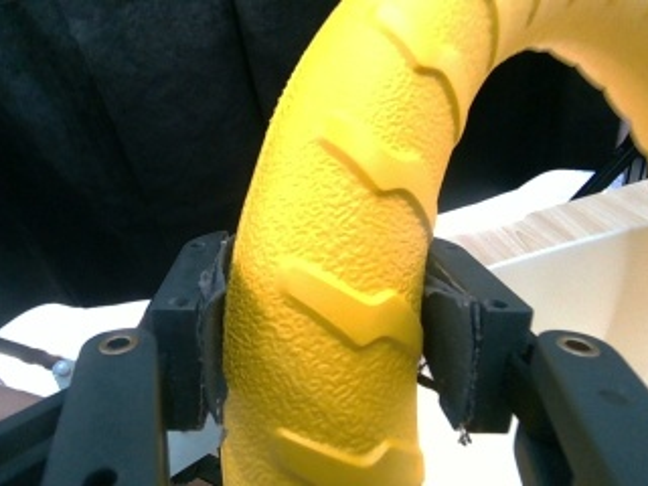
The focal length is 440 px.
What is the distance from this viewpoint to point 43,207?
3.682 ft

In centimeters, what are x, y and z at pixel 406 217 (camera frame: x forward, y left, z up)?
(8.4, -1.5, 0.5)

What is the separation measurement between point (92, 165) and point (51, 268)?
374mm

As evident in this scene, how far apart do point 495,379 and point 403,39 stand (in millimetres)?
64

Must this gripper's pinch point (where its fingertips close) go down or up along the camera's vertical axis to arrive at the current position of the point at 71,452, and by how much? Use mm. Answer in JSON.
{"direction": "down", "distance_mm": 17}

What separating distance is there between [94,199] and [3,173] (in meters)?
0.230

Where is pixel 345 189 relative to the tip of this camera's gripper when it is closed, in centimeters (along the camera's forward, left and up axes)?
(-3.2, -0.6, 1.8)

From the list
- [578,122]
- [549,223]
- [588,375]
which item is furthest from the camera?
[578,122]

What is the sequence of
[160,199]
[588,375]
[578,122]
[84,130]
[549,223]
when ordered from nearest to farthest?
1. [588,375]
2. [549,223]
3. [84,130]
4. [160,199]
5. [578,122]

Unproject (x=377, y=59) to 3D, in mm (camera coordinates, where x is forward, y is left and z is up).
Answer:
(83, -10, 34)

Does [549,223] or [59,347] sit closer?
[549,223]

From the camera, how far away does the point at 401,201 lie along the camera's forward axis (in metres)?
0.083

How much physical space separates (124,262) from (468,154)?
1084 mm

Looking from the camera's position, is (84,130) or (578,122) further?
(578,122)

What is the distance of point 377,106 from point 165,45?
110.5 centimetres

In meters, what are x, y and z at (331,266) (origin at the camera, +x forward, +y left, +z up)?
(0.079, -0.001, -0.004)

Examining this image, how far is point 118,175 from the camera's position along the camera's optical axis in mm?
1118

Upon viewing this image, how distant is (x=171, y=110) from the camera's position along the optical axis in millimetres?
1085

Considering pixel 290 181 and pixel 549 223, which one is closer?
pixel 290 181

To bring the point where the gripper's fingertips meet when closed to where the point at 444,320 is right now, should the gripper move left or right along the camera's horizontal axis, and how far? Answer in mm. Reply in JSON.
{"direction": "right", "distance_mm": 24}

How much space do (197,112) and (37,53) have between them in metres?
0.377

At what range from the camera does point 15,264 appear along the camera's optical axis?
120.8 cm

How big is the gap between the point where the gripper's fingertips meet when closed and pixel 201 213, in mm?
1185

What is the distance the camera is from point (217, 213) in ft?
4.123

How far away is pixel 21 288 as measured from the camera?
1257 millimetres

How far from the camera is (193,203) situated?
1218 mm

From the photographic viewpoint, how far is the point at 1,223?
1.130m
